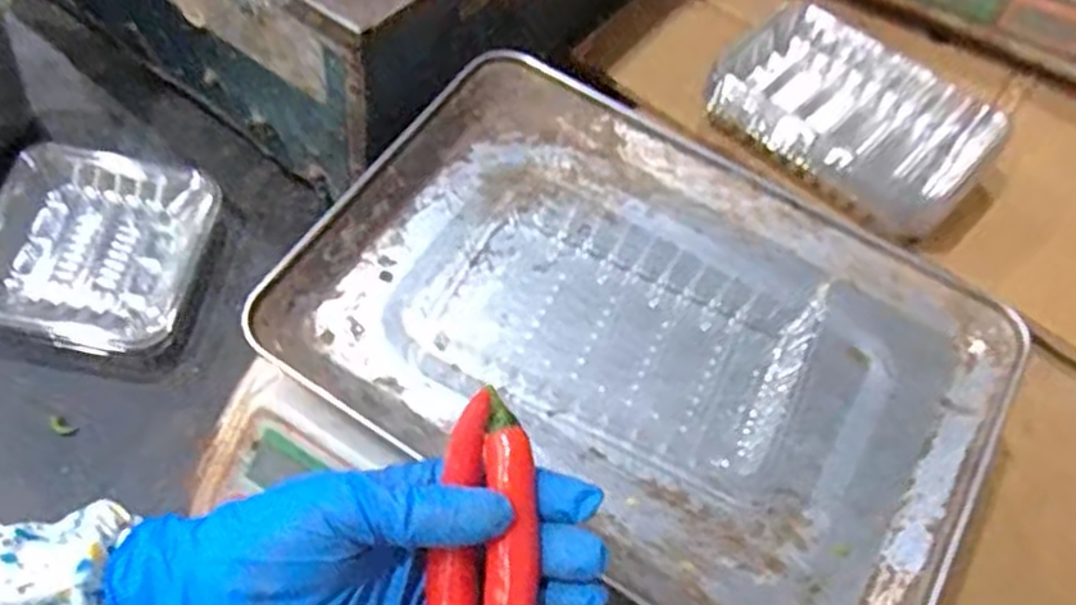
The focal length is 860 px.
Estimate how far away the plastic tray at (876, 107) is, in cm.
63.1
